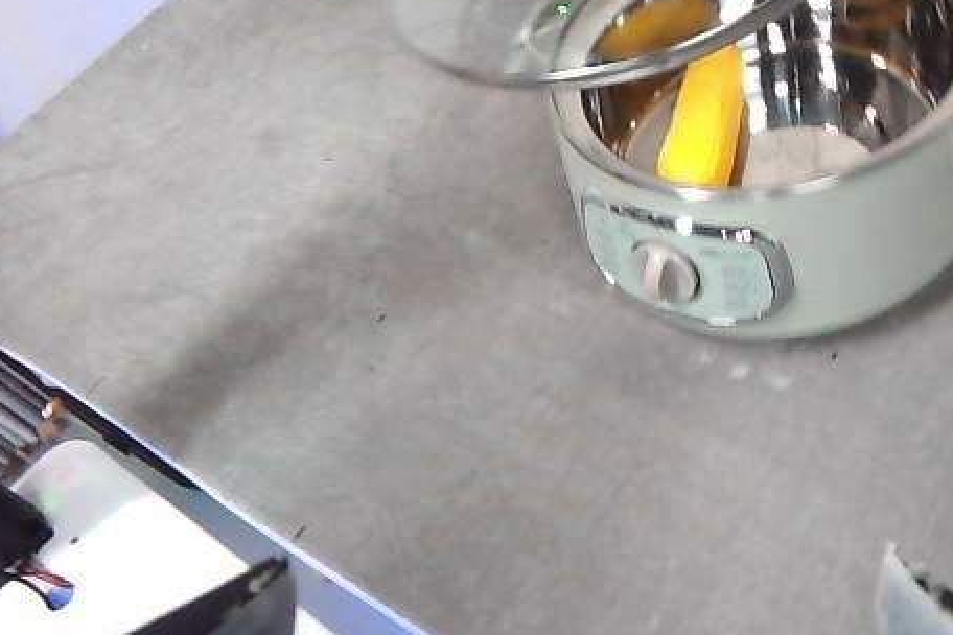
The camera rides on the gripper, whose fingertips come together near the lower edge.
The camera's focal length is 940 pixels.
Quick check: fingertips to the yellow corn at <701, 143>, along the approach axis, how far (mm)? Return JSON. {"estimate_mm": 433}
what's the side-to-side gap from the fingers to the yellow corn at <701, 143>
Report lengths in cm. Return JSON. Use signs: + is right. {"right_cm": 5.4}
